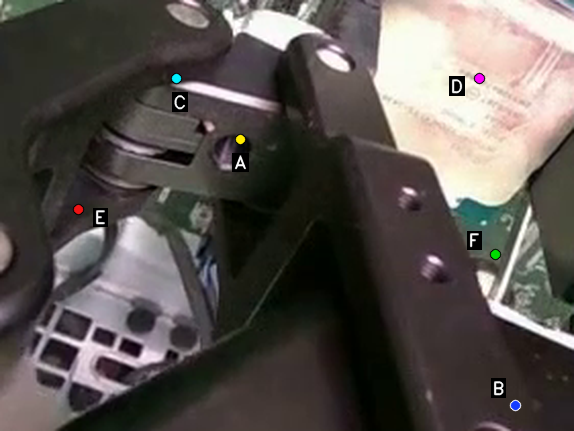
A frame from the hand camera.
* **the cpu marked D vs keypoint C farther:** the cpu marked D
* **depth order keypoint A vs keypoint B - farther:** keypoint A
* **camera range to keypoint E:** 10 centimeters
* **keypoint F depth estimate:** 26 centimeters
